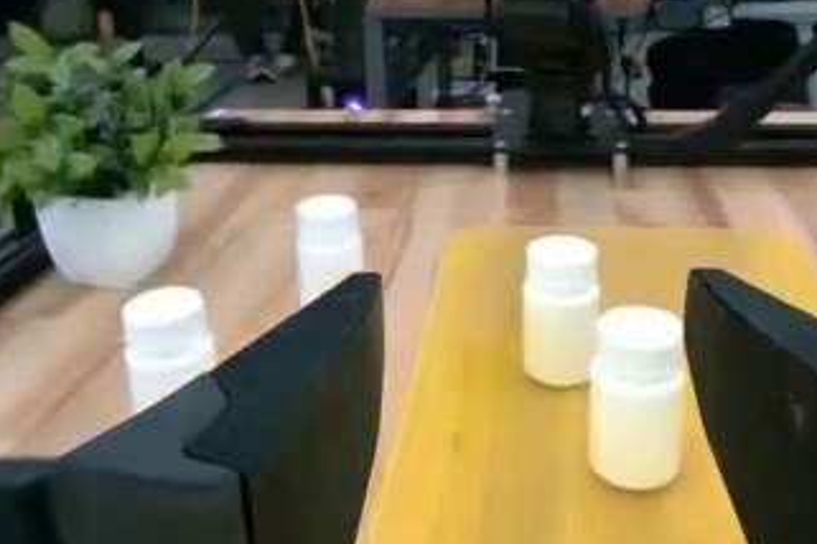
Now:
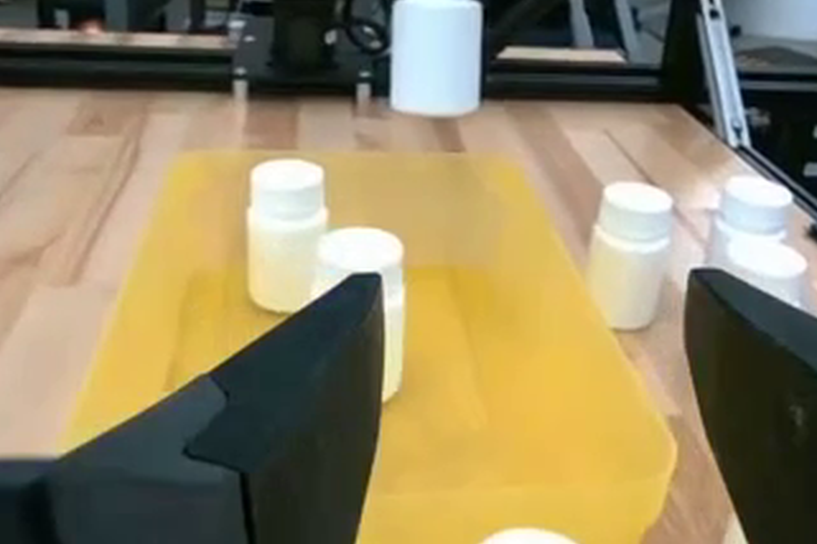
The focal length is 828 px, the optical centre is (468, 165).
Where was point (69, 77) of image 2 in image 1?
[348, 154]
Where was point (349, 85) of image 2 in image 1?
[606, 155]
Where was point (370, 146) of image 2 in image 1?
[631, 219]
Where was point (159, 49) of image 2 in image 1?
[423, 125]
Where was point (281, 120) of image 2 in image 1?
[540, 192]
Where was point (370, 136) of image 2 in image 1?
[630, 208]
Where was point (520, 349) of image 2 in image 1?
hidden
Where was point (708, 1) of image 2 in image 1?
out of view
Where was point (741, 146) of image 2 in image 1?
out of view
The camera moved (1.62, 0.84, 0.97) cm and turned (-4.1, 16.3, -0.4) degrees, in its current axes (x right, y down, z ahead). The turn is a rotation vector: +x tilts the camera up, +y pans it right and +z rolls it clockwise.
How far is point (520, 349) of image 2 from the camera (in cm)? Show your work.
Same point in image 1: hidden, so can't triangulate
Estimated depth ≈ 40.9 cm
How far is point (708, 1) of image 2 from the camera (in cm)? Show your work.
Same point in image 1: out of view, so can't triangulate
Estimated depth ≈ 74.7 cm
